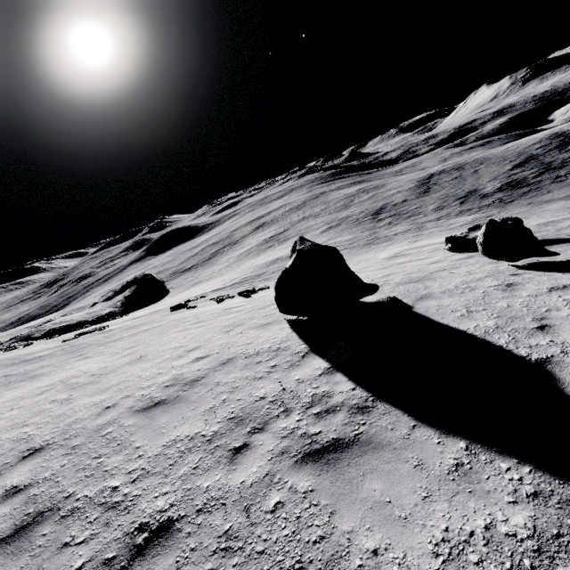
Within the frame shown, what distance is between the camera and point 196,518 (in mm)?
3453

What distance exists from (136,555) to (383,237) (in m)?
29.3

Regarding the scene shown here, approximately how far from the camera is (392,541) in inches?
108

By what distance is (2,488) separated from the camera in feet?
16.0

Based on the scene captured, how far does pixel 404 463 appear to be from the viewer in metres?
3.46

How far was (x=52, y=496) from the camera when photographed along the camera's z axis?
440 centimetres

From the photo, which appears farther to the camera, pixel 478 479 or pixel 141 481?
pixel 141 481

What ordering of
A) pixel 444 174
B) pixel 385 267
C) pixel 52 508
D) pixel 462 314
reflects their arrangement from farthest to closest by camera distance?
pixel 444 174 > pixel 385 267 > pixel 462 314 > pixel 52 508

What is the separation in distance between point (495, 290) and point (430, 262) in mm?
7306

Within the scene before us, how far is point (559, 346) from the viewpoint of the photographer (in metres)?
4.73

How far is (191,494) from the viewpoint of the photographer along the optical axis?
3.79m

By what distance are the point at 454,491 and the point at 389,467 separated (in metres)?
0.69

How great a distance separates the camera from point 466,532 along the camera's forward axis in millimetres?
2686

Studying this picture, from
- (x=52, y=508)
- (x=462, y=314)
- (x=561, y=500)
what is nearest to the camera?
(x=561, y=500)

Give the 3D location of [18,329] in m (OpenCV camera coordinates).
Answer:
(-60.13, 9.94, 64.25)

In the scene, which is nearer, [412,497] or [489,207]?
[412,497]

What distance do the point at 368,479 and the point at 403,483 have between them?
385 millimetres

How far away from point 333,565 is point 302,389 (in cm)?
276

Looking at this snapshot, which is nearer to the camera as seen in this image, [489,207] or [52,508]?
[52,508]

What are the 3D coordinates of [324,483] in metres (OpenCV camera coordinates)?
(0.48, 2.42, 3.48)

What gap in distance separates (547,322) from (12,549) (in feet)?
30.1

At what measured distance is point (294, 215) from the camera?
72688mm

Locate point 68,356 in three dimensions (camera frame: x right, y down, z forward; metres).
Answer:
(-9.98, 3.30, 13.12)
